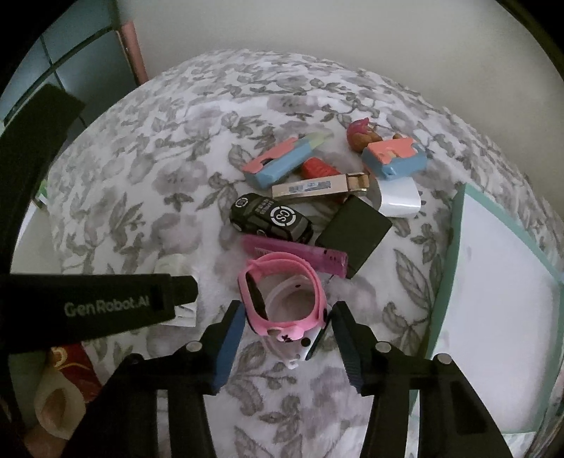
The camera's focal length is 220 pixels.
Prompt: Suppose the image is rotated 180 degrees. Which of the pink watch or the black toy car would end up nearer the bottom edge?
Response: the black toy car

Prompt: If fog creeps into the image from the top edge, which of the pink watch or the black toy car is swallowed first?
Response: the black toy car

